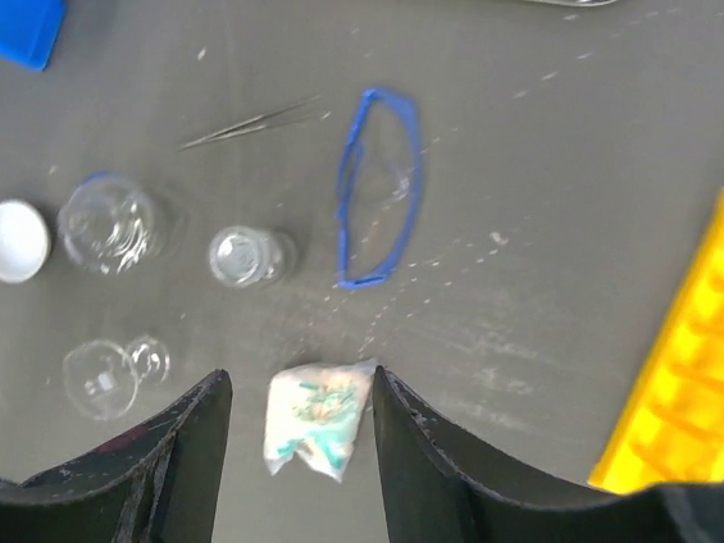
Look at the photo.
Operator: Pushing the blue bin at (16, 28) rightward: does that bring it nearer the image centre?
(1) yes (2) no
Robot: 1
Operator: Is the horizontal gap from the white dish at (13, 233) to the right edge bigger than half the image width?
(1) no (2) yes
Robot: 2
